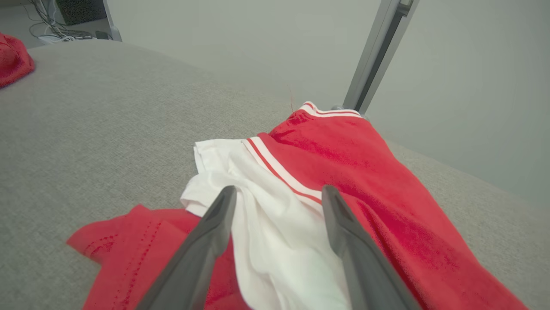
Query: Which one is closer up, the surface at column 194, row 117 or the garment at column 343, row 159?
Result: the garment at column 343, row 159
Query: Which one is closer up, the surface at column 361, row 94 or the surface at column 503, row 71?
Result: the surface at column 503, row 71
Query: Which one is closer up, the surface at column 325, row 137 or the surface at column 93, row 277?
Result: the surface at column 93, row 277
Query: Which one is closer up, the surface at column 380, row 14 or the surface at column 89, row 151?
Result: the surface at column 89, row 151
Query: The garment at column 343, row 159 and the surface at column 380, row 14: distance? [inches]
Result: approximately 18 in
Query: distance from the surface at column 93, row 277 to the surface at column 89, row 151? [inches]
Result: approximately 5 in
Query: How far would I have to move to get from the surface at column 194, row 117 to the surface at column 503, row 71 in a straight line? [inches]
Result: approximately 23 in
